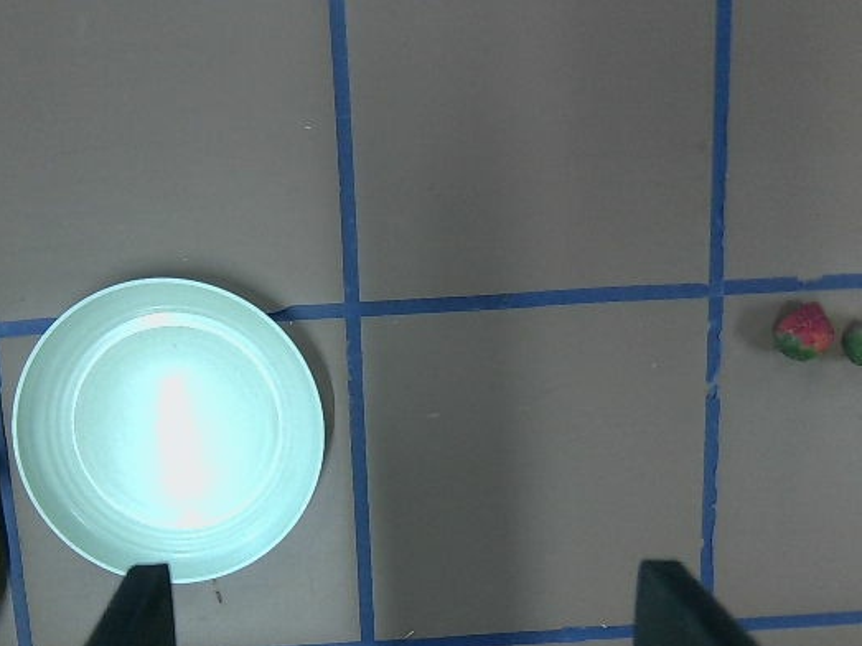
Q1. which direction should the robot hand go, and how much, to face the strawberry @ (805,332) straight on
Answer in m.
A1. right: 0.268, then up: 0.008

Q2. What's the straight-line gap from fingertip to the plate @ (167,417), in m? Number only.
A2. 0.371

Q3. Find the distance between the strawberry @ (805,332) and the camera. Answer in m. Number only.
A3. 0.484

